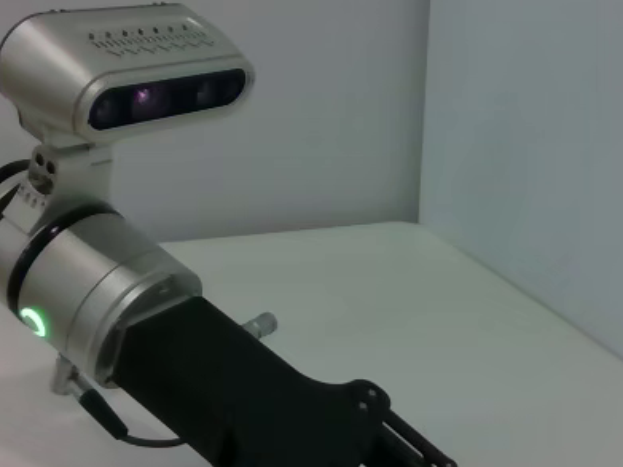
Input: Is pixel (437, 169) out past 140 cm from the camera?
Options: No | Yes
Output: No
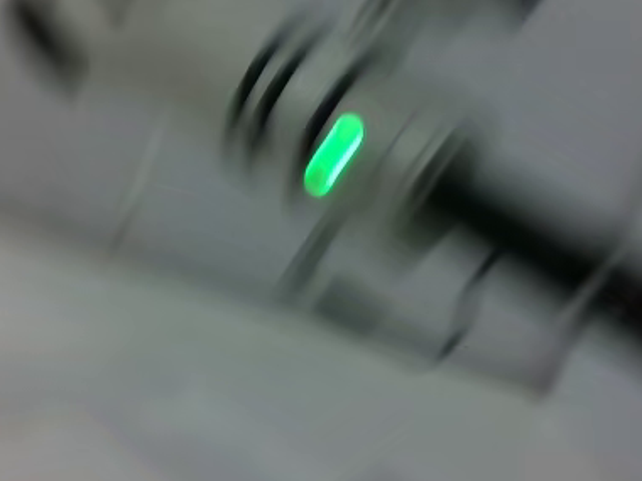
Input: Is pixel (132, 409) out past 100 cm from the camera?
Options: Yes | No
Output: No
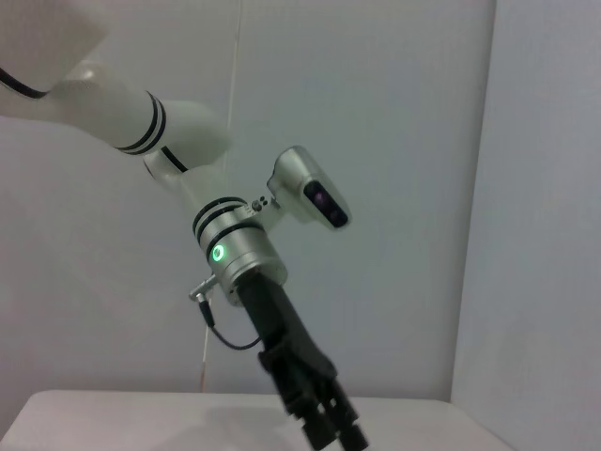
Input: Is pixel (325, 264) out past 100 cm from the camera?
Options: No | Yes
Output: No
